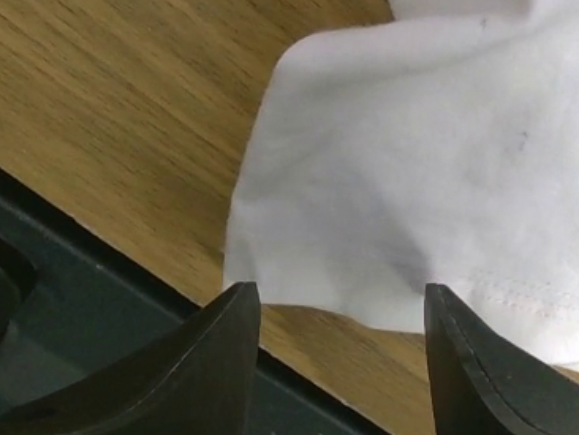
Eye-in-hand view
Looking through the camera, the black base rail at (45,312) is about 184 mm away.
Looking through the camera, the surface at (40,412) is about 81 mm away.
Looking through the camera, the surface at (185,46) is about 137 mm away.
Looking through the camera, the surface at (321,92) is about 126 mm away.
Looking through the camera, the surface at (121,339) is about 185 mm away.
